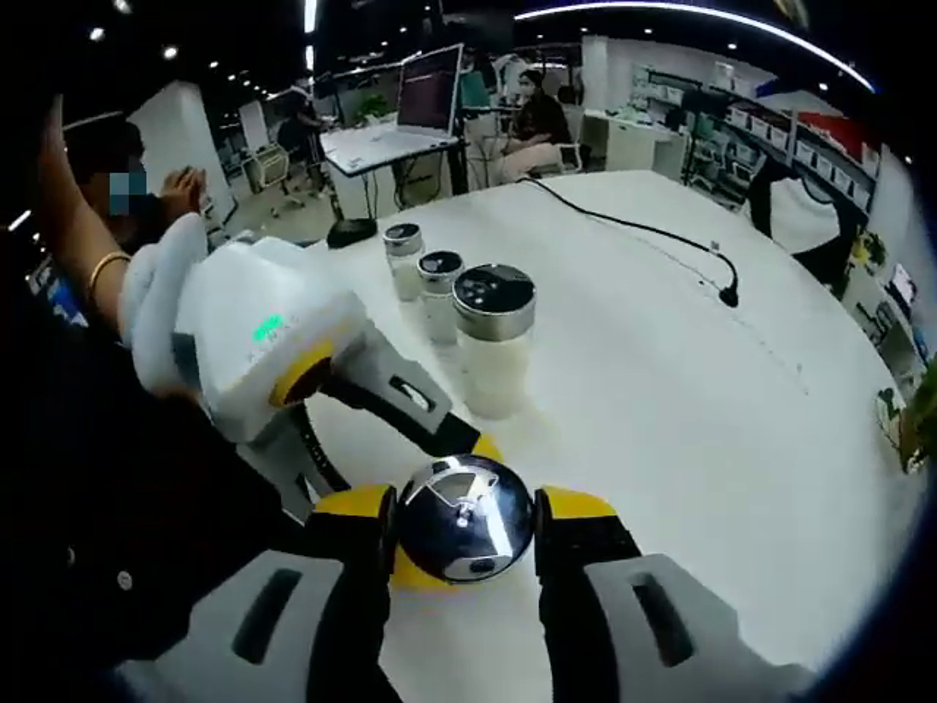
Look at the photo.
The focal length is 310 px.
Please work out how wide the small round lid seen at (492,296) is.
49 millimeters, roughly.
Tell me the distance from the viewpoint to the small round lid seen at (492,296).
About 187 millimeters.
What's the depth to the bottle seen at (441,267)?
Roughly 274 millimeters.
